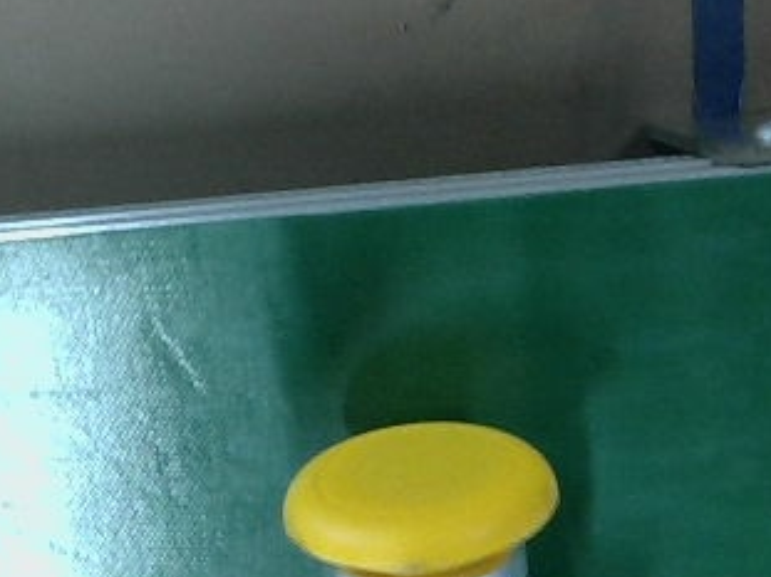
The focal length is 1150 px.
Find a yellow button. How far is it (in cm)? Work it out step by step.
Location: (417, 498)
Edge pixels: (286, 501), (556, 501)
Size in pixels = 556 − 286 = 270 px
Real size ≈ 4.1 cm
Depth = focal length × real size ÷ size in pixels = 1150 × 4.1 ÷ 270 = 17.5 cm
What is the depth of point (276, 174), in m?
0.252
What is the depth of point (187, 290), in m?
0.187
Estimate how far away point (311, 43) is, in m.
0.246
